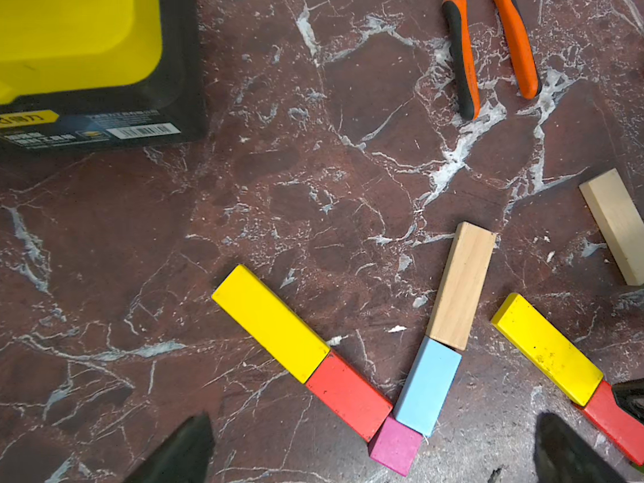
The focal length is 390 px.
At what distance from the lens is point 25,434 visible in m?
0.31

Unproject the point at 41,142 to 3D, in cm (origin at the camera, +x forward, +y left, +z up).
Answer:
(28.7, 18.9, 6.5)

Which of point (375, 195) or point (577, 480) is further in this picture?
point (375, 195)

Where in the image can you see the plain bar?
(621, 234)

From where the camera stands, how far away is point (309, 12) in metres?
0.33

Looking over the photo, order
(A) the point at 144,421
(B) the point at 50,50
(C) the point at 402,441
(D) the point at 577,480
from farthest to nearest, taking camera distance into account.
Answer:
(A) the point at 144,421 > (C) the point at 402,441 > (B) the point at 50,50 > (D) the point at 577,480

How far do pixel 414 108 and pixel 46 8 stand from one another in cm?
24.9

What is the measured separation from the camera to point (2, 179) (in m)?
0.32

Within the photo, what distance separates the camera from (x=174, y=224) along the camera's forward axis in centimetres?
31.8

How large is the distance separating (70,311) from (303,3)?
29.4 centimetres

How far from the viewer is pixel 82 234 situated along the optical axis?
1.047 feet

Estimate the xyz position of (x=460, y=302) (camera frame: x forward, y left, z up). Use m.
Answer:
(0.294, -0.109, -0.044)

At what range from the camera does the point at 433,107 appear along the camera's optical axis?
1.050 ft

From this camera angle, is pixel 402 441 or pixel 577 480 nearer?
pixel 577 480

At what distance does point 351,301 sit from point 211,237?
0.12 metres

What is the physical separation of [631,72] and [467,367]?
0.30 meters

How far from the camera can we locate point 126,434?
0.31m

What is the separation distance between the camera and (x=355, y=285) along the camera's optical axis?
0.31m
